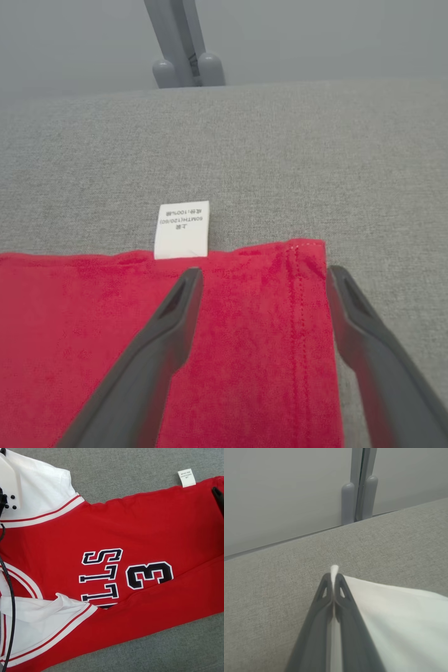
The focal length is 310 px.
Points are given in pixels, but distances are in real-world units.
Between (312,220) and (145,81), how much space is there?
51.0cm

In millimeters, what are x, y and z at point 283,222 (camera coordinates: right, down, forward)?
(31, 0, 161)

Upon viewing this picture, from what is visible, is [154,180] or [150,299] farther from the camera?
[154,180]

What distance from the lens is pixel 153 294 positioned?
14.2cm

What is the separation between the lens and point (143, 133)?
0.760 feet

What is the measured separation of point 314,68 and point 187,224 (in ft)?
1.52

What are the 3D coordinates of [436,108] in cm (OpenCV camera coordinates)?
(14.3, -7.9, 19.8)

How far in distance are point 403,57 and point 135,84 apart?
0.44 m

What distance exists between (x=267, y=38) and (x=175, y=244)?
45.3cm

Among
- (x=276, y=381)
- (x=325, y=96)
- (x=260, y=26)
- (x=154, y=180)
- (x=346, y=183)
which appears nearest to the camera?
(x=276, y=381)

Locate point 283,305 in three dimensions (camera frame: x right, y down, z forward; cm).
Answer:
(2.6, 3.6, 13.0)

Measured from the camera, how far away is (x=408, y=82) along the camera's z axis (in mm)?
223

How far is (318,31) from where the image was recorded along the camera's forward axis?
0.46 metres

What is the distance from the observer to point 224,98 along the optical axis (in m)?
0.24

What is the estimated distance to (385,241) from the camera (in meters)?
0.14

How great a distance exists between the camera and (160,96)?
0.859 feet

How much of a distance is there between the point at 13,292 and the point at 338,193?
17.2 cm

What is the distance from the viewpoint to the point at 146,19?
48.7cm

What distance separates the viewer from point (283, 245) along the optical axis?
14.8 cm

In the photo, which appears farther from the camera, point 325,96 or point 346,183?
point 325,96

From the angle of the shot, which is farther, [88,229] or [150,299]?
[88,229]

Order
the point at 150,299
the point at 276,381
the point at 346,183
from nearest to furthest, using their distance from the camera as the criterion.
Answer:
the point at 276,381, the point at 150,299, the point at 346,183

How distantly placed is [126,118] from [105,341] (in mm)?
174
